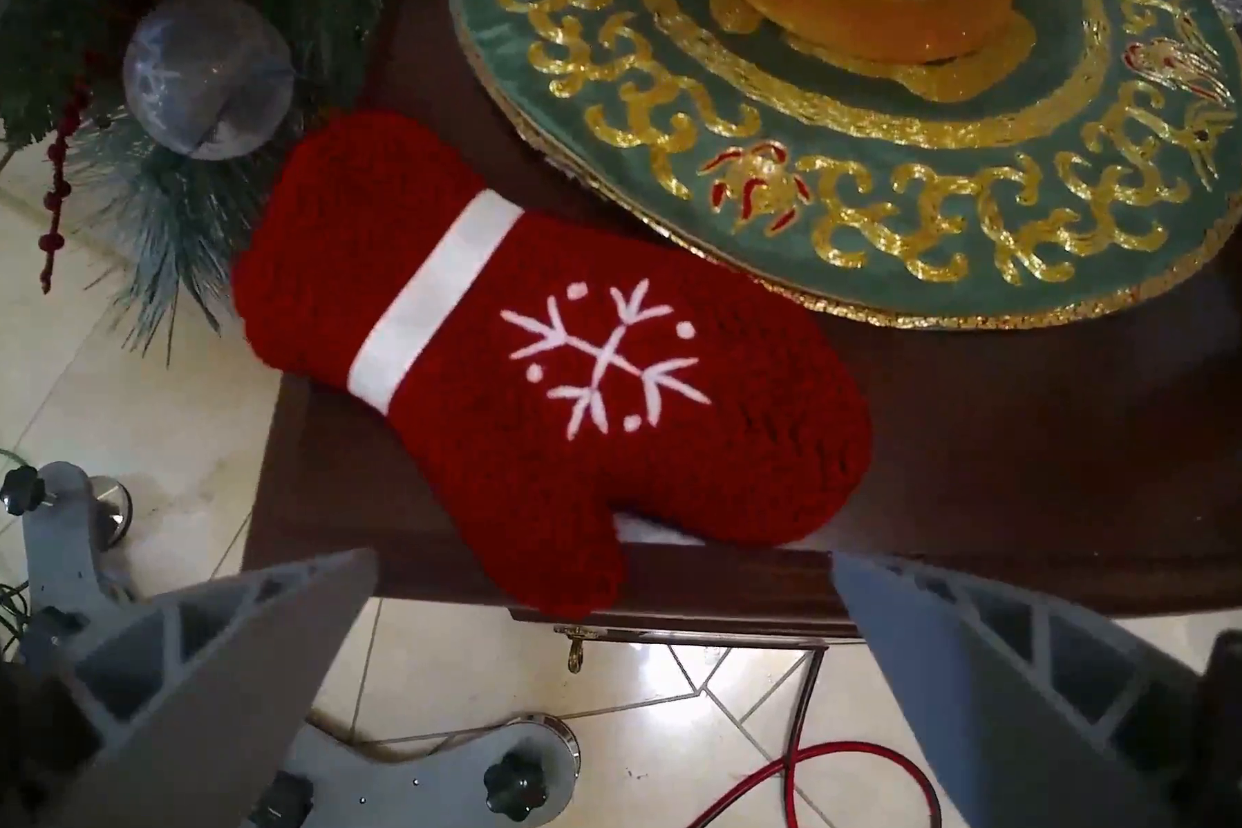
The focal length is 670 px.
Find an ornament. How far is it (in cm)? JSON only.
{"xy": [554, 369], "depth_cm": 12.1}
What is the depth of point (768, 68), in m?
0.170
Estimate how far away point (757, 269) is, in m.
0.146
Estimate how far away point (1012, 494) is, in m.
0.133
